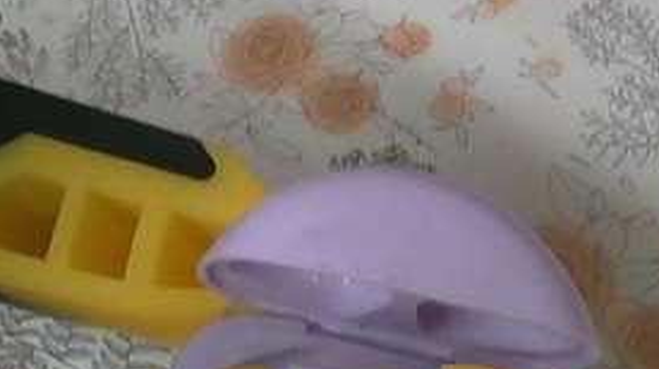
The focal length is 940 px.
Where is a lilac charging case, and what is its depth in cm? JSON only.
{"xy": [391, 274], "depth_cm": 10.1}
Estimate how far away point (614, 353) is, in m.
0.291
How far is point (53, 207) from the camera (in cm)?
12.6
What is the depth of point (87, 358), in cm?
31.5
